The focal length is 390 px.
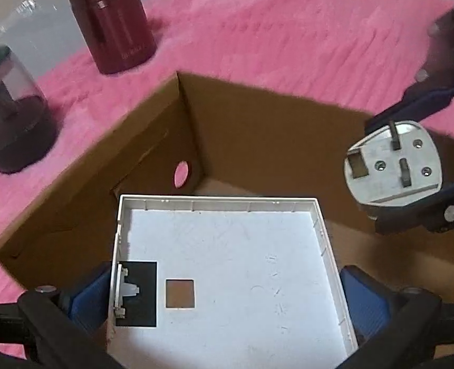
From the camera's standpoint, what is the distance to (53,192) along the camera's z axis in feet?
0.814

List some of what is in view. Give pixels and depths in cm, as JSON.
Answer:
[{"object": "maroon cylinder", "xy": [112, 14], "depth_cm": 56.3}, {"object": "plug", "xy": [394, 167], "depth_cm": 18.4}, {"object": "pink fuzzy cloth", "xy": [294, 25], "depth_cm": 60.8}, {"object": "open cardboard box", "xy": [93, 177], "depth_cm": 27.4}, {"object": "white square plastic panel", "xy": [241, 283], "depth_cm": 14.5}]

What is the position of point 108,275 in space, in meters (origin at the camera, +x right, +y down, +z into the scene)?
(-0.043, 0.033, 0.135)

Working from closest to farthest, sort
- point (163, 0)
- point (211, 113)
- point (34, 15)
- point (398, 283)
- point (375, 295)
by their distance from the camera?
point (375, 295) < point (398, 283) < point (211, 113) < point (163, 0) < point (34, 15)

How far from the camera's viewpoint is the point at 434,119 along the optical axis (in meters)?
0.407

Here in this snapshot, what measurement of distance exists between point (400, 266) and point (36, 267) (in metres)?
0.283

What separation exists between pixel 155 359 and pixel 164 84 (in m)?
0.243

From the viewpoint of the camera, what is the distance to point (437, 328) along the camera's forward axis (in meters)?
0.083

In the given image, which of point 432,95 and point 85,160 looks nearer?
point 432,95

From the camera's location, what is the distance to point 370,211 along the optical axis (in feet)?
0.620

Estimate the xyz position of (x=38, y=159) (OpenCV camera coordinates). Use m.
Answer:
(-0.262, -0.033, 0.501)

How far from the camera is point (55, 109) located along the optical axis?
57.8cm

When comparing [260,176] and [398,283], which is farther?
[260,176]

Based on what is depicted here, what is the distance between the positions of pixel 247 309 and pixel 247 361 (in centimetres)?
2.0

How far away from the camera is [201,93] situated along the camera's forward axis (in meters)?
0.325

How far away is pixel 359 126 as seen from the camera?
0.259m

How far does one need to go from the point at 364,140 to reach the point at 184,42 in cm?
51.9

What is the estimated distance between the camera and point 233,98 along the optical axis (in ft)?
1.015
